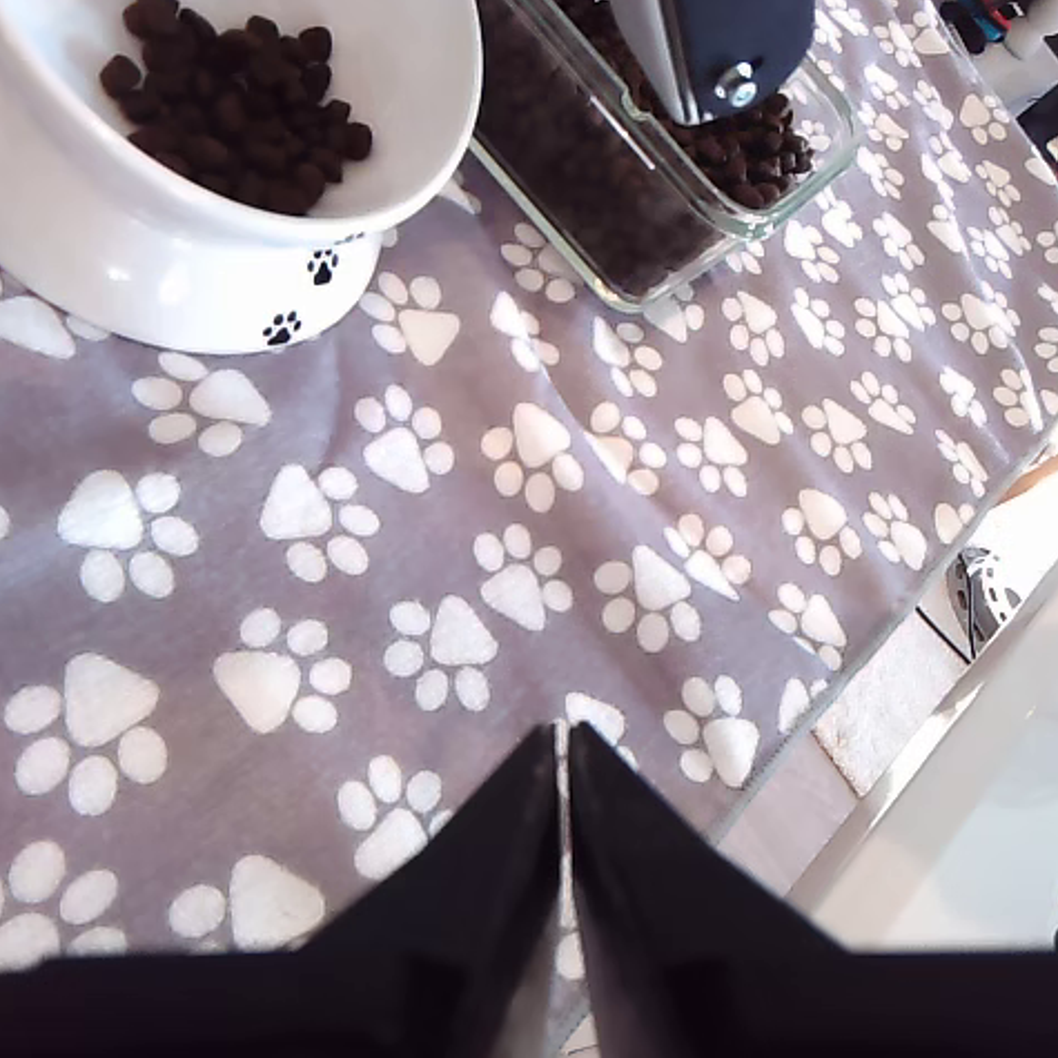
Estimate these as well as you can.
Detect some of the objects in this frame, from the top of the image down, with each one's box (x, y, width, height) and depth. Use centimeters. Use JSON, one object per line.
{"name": "brown kibble", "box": [298, 27, 34, 35], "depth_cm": 27.0}
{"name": "brown kibble", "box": [143, 38, 53, 33], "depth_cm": 24.5}
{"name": "brown kibble", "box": [98, 56, 45, 44], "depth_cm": 23.7}
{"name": "brown kibble", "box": [303, 62, 29, 43], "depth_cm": 26.8}
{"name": "brown kibble", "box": [145, 69, 47, 33], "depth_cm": 24.1}
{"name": "brown kibble", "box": [118, 89, 45, 36], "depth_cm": 23.8}
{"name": "brown kibble", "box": [339, 123, 35, 40], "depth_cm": 26.6}
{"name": "brown kibble", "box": [129, 123, 51, 33], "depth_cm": 23.6}
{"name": "brown kibble", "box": [183, 136, 49, 36], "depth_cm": 23.8}
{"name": "brown kibble", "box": [245, 143, 45, 33], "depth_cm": 24.6}
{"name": "brown kibble", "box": [292, 163, 35, 40], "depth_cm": 25.1}
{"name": "brown kibble", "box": [263, 180, 51, 36], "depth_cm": 24.6}

